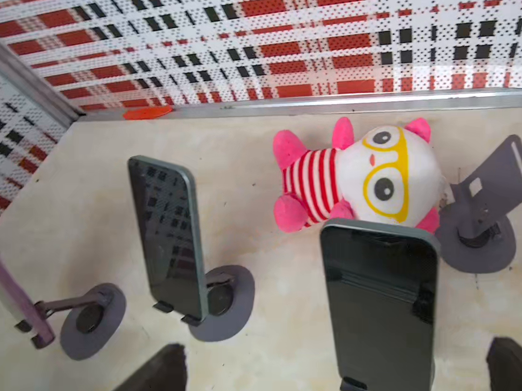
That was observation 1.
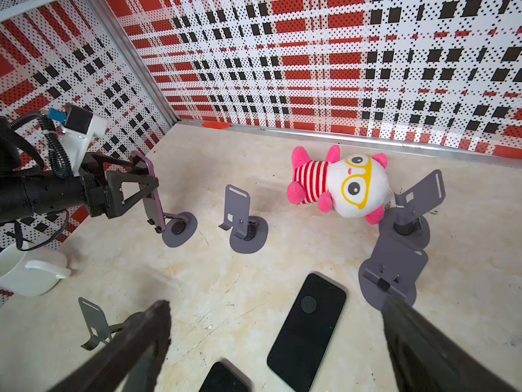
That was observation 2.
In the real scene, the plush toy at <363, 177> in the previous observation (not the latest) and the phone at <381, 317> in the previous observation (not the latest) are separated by 15.1 centimetres, point to point.
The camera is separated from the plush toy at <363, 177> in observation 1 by 30.8 centimetres.
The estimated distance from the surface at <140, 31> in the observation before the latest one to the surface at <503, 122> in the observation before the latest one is 58.1 centimetres.
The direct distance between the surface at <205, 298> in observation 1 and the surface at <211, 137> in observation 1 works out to 31.0 centimetres.
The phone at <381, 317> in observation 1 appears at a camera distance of 19.1 centimetres.
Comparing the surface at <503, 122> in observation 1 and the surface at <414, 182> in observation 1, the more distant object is the surface at <503, 122> in observation 1.
